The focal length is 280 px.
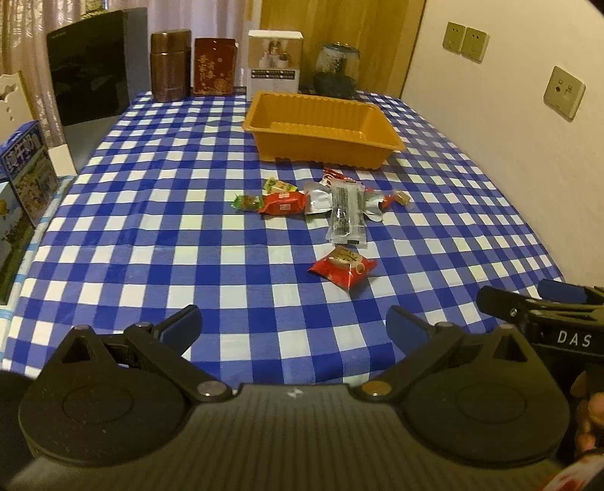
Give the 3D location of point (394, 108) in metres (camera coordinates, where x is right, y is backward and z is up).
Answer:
(0.309, -0.766, 0.402)

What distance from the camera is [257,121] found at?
1.578ft

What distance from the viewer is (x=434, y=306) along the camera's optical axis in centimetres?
29.4

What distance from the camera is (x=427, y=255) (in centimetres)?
35.2

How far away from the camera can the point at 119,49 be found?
0.604m

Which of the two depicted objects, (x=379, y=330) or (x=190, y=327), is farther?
(x=379, y=330)

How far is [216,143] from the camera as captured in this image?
19.32 inches

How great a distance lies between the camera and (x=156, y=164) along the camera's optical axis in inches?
16.53

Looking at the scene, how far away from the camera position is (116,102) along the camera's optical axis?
73.7 cm

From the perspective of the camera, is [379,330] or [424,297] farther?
[424,297]

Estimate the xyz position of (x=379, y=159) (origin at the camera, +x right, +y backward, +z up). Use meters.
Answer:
(0.148, -0.460, 0.137)

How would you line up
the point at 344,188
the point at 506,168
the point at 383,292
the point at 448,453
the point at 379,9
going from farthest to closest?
1. the point at 379,9
2. the point at 506,168
3. the point at 344,188
4. the point at 383,292
5. the point at 448,453

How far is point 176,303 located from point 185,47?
64.1cm

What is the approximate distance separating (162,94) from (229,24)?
3.211 ft

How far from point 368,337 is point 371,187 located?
0.263 m

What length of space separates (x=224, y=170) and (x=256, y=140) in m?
0.072

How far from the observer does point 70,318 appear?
0.707 feet

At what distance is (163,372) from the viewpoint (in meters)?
0.063

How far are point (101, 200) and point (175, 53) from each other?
1.476ft

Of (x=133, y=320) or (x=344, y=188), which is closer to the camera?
(x=133, y=320)

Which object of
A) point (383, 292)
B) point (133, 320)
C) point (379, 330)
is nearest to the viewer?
point (133, 320)

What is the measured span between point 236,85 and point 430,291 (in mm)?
763

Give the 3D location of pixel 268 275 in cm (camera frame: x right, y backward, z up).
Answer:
(-2.8, -30.1, -3.9)
